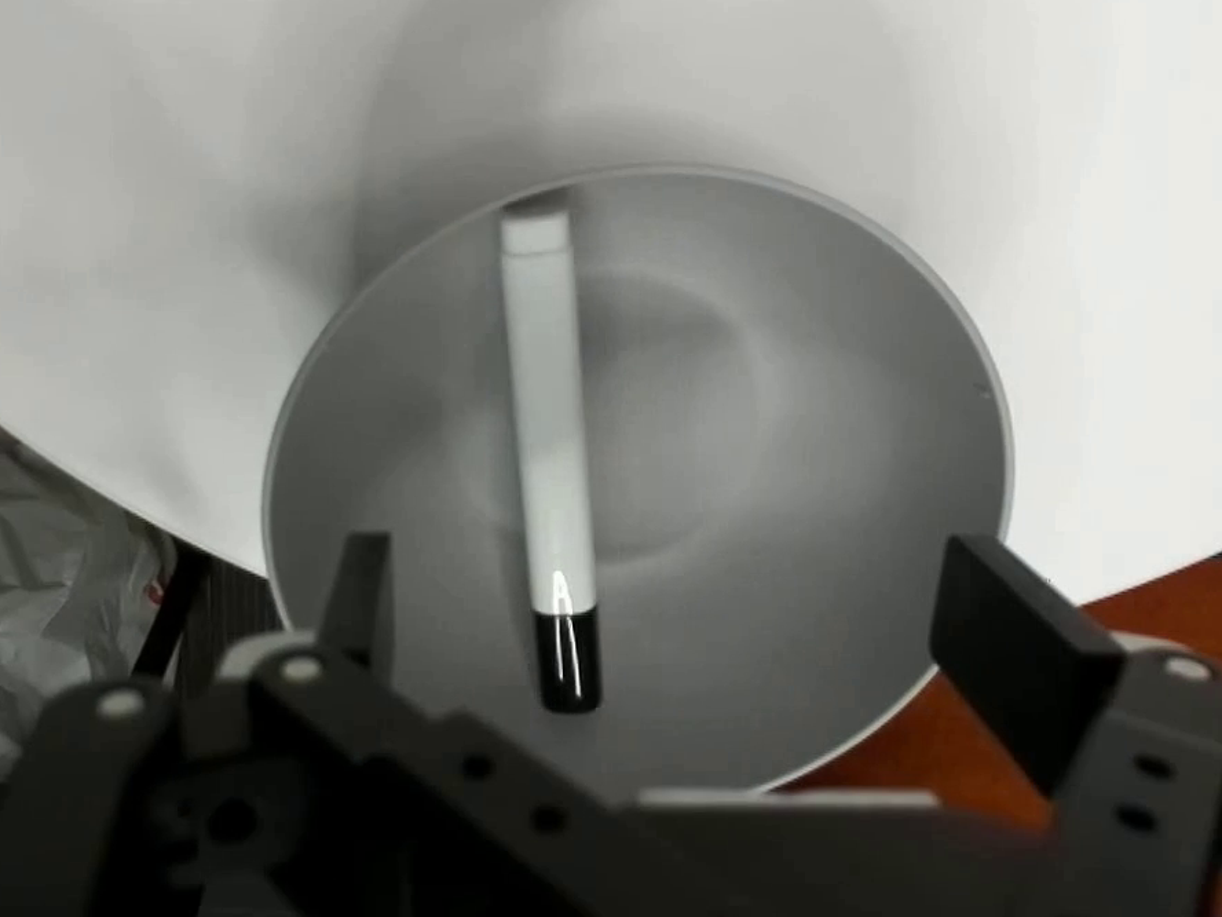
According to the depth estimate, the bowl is 0.27 metres from the camera.
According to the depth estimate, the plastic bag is 0.92 metres from the camera.
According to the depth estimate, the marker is 0.26 metres from the camera.
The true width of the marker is 0.02 metres.
